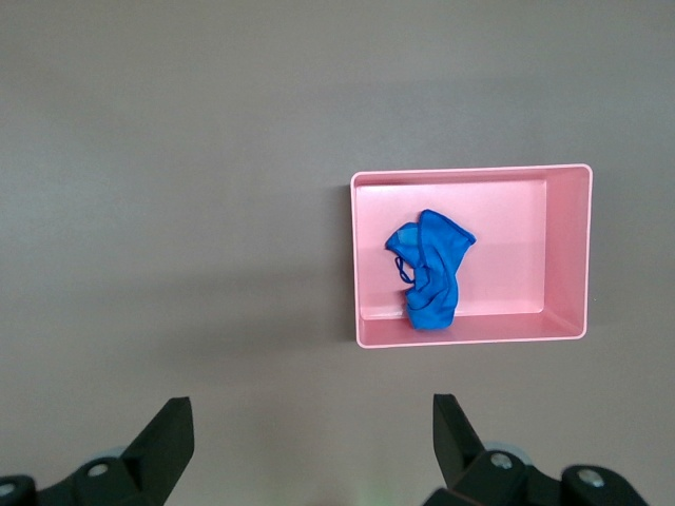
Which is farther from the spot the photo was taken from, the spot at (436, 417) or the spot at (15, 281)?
The spot at (15, 281).
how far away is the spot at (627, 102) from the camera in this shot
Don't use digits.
Sixty-one centimetres.
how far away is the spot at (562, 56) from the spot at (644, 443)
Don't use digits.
Sixty-five centimetres.
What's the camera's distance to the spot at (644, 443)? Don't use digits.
Sixty-nine centimetres.
